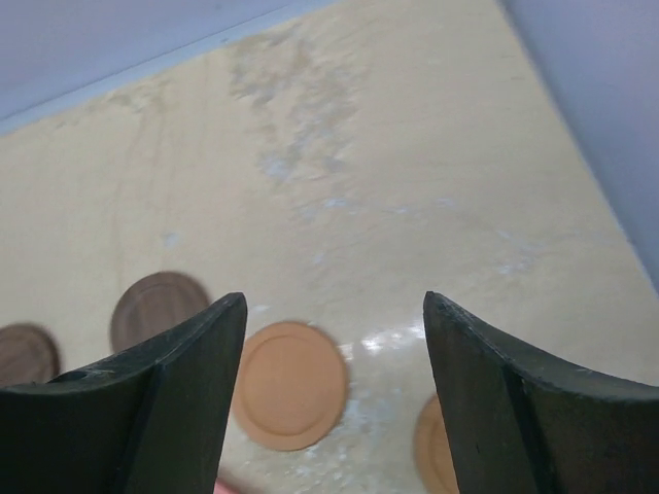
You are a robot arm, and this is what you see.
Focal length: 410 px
what's the real distance point [136, 296] to point [559, 317]
No need to be exact. Answer in a sentence.
It comes to 327 mm.

what's the real distance point [410, 472] to point [116, 68]
No need to be exact. Answer in a sentence.
It comes to 473 mm.

what's the real distance point [405, 86] to point [248, 46]
No need to be exact. Answer in a sentence.
It comes to 161 mm.

